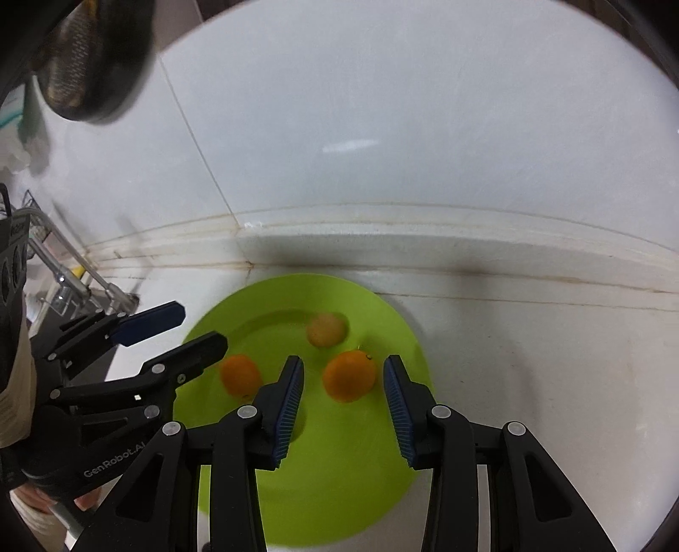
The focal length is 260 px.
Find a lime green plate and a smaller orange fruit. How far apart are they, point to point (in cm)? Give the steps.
Lime green plate: pixel (343, 474), depth ≈ 14.0 cm
Smaller orange fruit: pixel (350, 374), depth ≈ 15.6 cm
Offset across the image ≈ 6.7 cm
Depth offset = 15.6 − 14.0 = 1.6 cm
Total distance = √(offset across the image² + depth offset²) = √(6.7² + 1.6²) = 6.9 cm
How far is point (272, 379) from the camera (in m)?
0.193
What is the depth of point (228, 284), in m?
0.274
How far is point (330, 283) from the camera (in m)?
0.220
